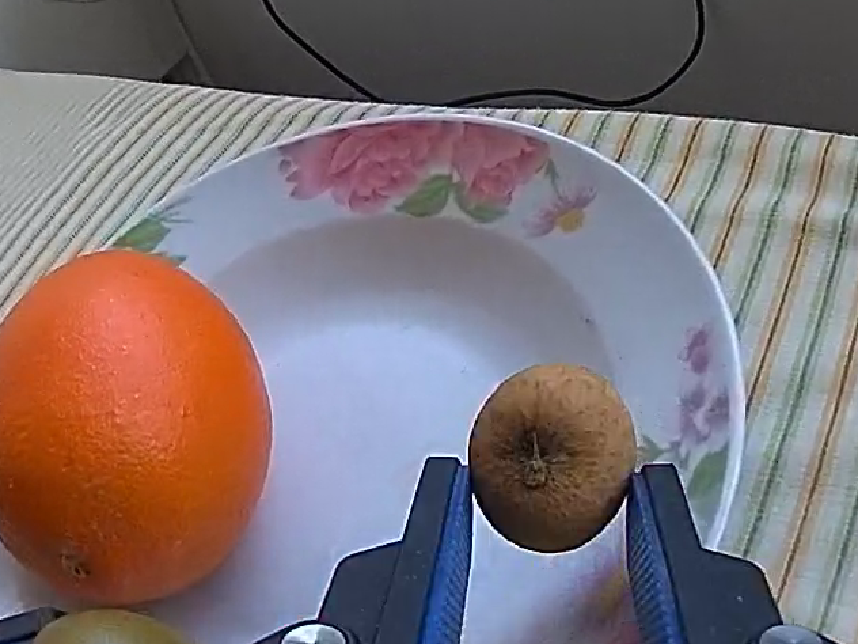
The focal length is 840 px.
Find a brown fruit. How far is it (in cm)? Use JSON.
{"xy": [551, 450], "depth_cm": 11.4}
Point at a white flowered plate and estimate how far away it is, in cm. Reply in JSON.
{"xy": [394, 266], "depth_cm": 20.9}
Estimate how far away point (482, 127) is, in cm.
20.7
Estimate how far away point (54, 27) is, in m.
0.520
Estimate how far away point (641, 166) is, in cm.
23.3
